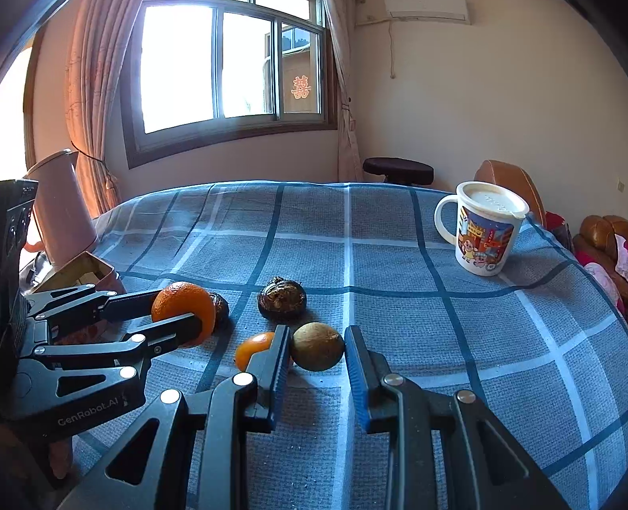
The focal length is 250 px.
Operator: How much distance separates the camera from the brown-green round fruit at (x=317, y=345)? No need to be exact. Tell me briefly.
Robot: Estimated at 109 millimeters.
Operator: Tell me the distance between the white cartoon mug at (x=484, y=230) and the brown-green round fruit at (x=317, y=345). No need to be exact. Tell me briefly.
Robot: That's roughly 232 millimeters.
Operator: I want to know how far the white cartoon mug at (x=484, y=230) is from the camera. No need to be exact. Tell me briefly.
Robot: About 225 millimeters.
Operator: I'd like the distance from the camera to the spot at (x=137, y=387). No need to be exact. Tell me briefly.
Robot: The camera is 69 millimeters from the spot at (x=137, y=387).
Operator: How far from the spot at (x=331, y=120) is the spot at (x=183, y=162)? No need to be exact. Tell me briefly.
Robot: Around 1488 millimeters, point to point.
